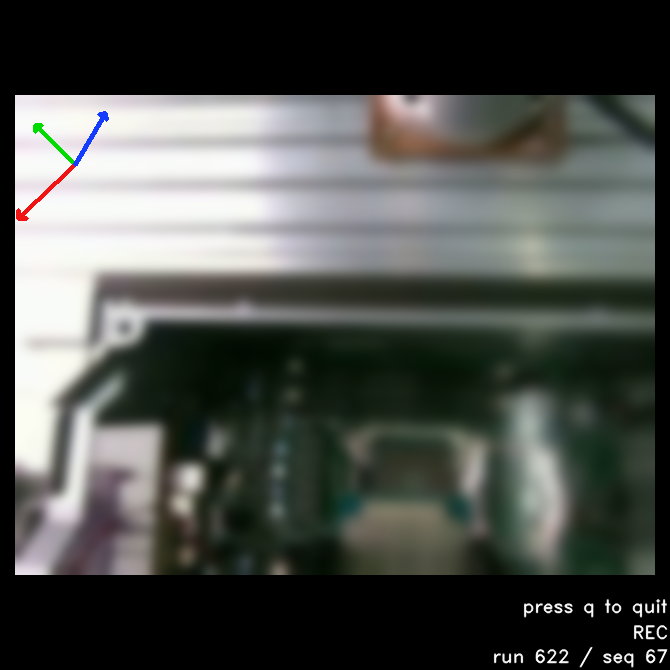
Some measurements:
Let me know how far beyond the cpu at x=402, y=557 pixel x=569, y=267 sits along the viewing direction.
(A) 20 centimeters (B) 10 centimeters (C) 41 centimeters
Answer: A
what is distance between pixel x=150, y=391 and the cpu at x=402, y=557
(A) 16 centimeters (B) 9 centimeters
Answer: A
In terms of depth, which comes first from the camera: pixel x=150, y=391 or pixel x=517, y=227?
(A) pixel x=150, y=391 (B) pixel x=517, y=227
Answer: A
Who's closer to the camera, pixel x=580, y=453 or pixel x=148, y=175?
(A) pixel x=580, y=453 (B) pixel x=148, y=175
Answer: A
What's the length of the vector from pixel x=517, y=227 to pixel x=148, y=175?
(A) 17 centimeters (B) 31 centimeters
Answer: B
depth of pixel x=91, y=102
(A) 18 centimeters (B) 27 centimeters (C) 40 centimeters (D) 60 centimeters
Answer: C
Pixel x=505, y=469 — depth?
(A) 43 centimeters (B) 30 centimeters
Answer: B
